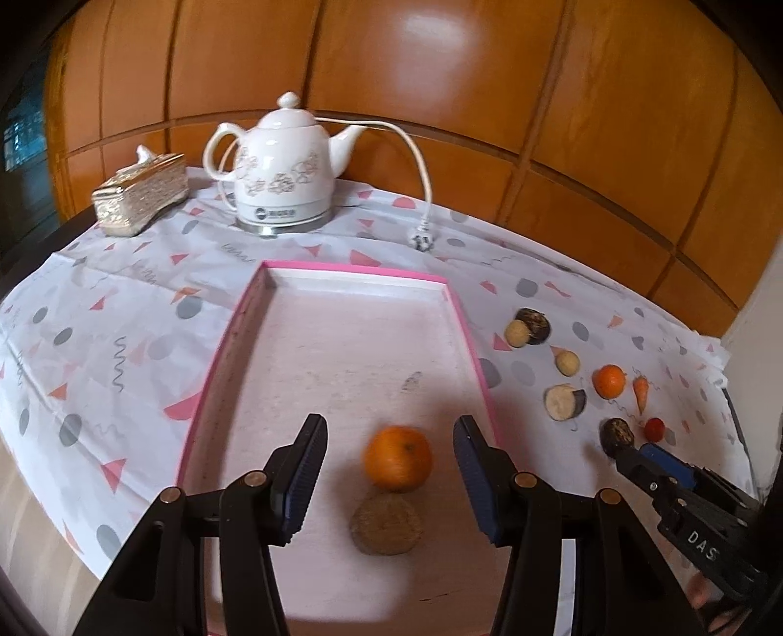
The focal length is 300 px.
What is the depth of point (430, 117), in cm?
37.1
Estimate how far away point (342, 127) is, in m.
0.407
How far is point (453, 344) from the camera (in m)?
0.262
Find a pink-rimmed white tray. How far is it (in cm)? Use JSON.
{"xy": [408, 338], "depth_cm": 26.3}
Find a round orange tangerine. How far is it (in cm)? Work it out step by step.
Pixel: (398, 457)
Endpoints: (362, 459), (433, 459)
Apparent span = 433 - 362 = 71 px
Actual span ≈ 3.9 cm
Depth = focal length × actual span / apparent span = 300 × 3.9 / 71 = 16.5 cm
